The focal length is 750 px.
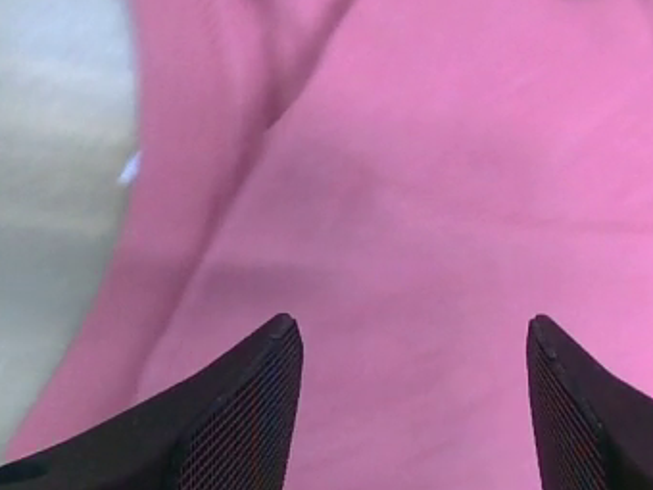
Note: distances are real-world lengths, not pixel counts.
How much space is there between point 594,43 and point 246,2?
0.320 feet

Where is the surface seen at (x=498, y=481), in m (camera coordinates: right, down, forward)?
(0.054, 0.074, 0.231)

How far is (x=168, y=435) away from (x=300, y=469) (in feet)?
0.447

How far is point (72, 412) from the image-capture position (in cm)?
21.0

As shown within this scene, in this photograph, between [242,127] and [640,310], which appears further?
[640,310]

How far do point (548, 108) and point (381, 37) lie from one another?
0.172 feet

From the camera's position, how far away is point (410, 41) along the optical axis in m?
0.203

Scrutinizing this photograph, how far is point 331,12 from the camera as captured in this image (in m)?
0.200

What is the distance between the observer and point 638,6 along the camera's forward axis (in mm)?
207

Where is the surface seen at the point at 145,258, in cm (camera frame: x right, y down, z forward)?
(-4.7, 0.3, 20.6)

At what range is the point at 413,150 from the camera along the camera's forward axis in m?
0.208

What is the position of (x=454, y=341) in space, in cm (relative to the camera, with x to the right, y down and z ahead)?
(3.8, 2.9, 22.1)

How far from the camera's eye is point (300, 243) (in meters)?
0.211

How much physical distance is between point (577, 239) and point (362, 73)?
0.081 m

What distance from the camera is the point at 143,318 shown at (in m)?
0.208

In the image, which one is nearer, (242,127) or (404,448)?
(242,127)

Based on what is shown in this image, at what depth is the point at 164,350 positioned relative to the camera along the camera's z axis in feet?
0.691

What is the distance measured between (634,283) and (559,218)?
0.113ft

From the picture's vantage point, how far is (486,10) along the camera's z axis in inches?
8.02

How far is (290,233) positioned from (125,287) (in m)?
0.045
